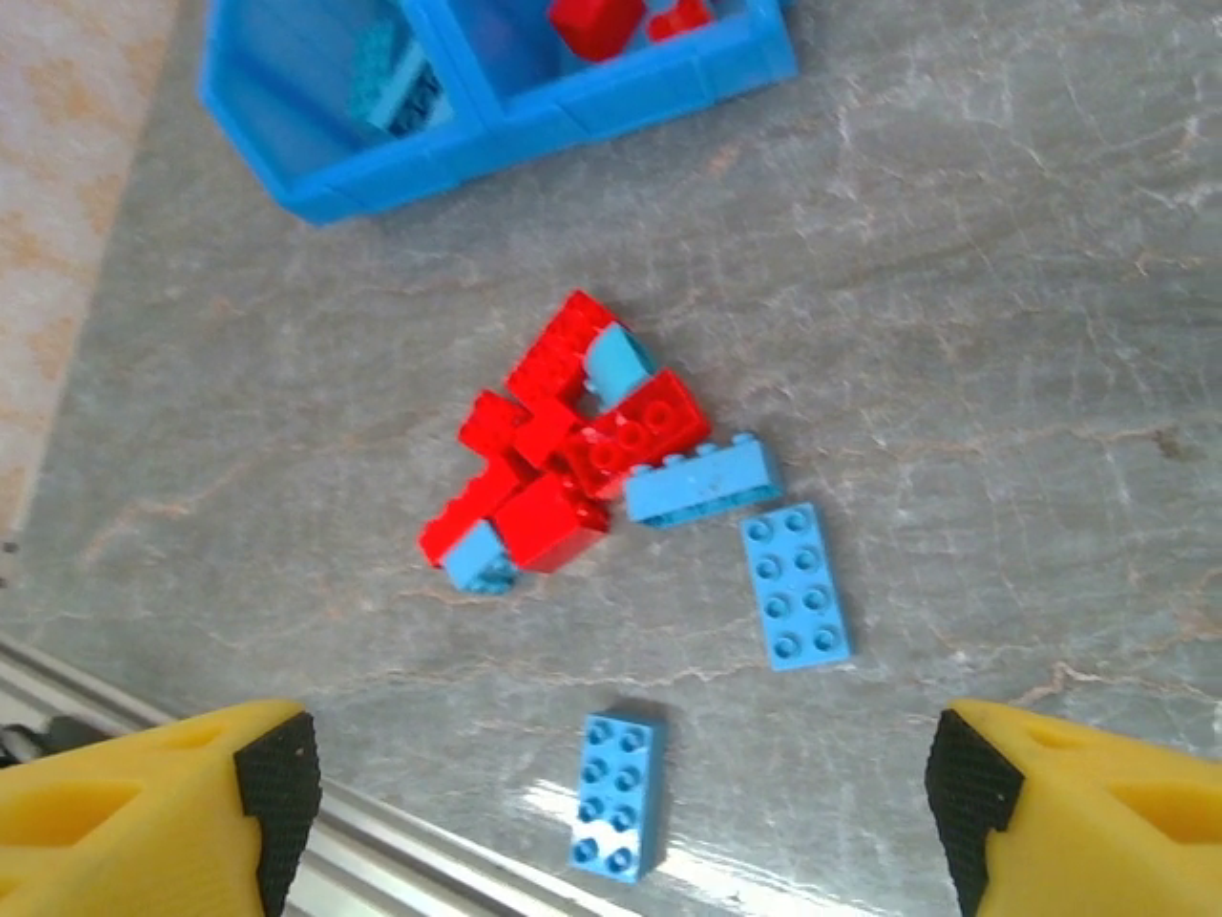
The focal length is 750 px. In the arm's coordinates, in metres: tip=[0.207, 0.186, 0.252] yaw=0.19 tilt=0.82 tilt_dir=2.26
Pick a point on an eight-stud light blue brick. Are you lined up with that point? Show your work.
Eight-stud light blue brick: pixel (701, 486)
Spot straight below the gripper: (890, 670)
Error right in the picture ≈ -0.066 m
Error up in the picture ≈ 0.076 m
Picture right, in the arm's axes = (cos(yaw), sin(yaw)) = (cos(0.19), sin(0.19)) = (0.982, 0.189)
Picture up, in the arm's axes = (-sin(yaw), cos(yaw)) = (-0.189, 0.982)
Move = error right × picture right + error up × picture up = -0.066 × (0.982, 0.189) + 0.076 × (-0.189, 0.982) = (-0.079, 0.062) m
New position = tip + move = (0.207, 0.186) + (-0.079, 0.062) = (0.128, 0.248) m
Distance to move = √((-0.079)² + 0.062²) = 0.100 m
Lined up (within 0.02 m)? 0.100 ≥ 0.02, so no
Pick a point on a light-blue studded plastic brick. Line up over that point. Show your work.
Light-blue studded plastic brick: pixel (787, 554)
Spot straight below the gripper: (890, 670)
Error right in the picture ≈ -0.034 m
Error up in the picture ≈ 0.046 m
Picture right, in the arm's axes = (cos(yaw), sin(yaw)) = (cos(0.19), sin(0.19)) = (0.982, 0.189)
Picture up, in the arm's axes = (-sin(yaw), cos(yaw)) = (-0.189, 0.982)
Move = error right × picture right + error up × picture up = -0.034 × (0.982, 0.189) + 0.046 × (-0.189, 0.982) = (-0.042, 0.039) m
New position = tip + move = (0.207, 0.186) + (-0.042, 0.039) = (0.165, 0.225) m
Distance to move = √((-0.042)² + 0.039²) = 0.057 m
Lined up to begin with (within 0.02 m)? 0.057 ≥ 0.02, so no
